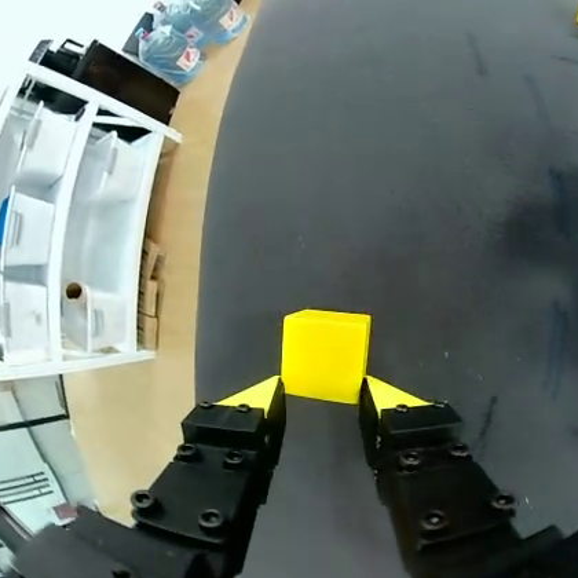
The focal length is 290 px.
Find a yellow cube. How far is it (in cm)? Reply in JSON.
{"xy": [325, 350], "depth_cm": 10.4}
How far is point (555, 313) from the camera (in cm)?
10.8
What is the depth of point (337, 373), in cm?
10.3
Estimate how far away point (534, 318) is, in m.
0.112
